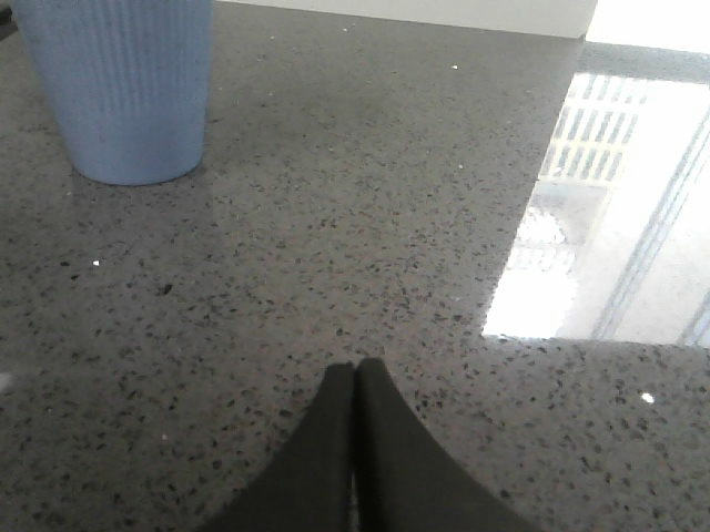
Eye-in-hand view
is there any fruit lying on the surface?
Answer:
no, there's no fruit
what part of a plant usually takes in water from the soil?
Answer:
the roots
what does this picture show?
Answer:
it shows a shiny speckled stone-like surface with a blue ribbed object standing on it and dark gripper tips at the bottom edge.
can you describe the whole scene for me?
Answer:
a glossy grey-brown speckled surface fills most of the view, with bright light reflecting off it on the right. a blue ribbed object that narrows toward its base stands at the upper left, and something white runs along the top edge. the dark tips of a gripper poke in from the bottom.
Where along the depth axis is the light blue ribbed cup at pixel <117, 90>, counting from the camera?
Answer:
19.8 centimetres or so.
